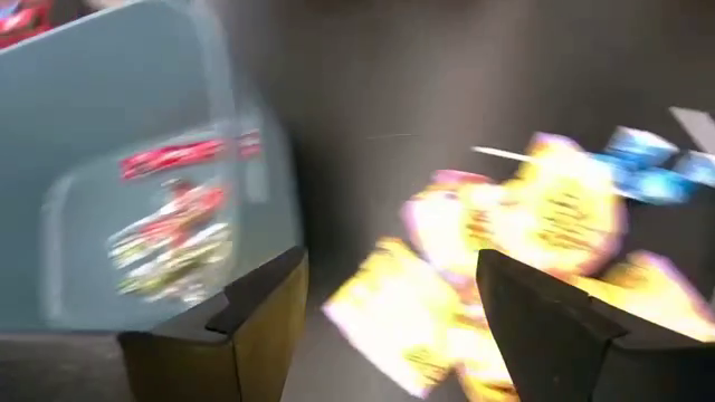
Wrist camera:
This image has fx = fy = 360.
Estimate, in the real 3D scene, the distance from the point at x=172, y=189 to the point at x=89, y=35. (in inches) 5.0 inches
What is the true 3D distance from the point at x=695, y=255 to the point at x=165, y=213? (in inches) 14.1 inches
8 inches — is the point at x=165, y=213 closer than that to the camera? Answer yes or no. No
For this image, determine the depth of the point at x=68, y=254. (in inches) 12.8 inches
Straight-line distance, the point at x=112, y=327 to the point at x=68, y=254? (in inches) 3.5 inches
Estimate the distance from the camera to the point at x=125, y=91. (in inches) 10.4 inches
